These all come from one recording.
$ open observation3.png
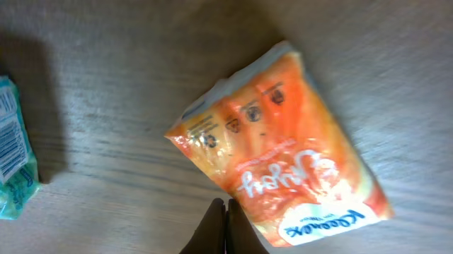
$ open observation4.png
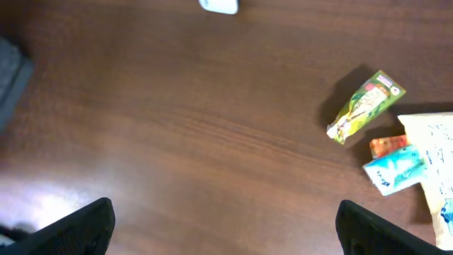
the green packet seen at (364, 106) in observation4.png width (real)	0.049 m
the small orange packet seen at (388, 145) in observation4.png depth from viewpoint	0.380 m
